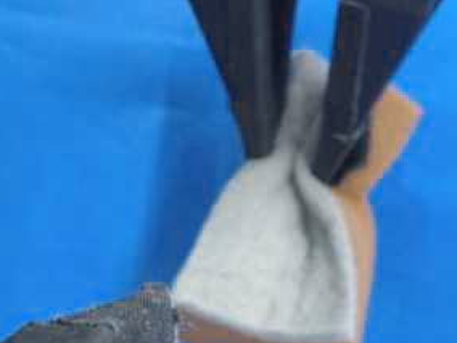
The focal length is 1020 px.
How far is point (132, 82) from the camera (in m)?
0.367
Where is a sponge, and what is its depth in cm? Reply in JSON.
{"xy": [272, 285], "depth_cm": 30.5}
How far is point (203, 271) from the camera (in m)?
0.306
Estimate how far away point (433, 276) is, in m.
0.347
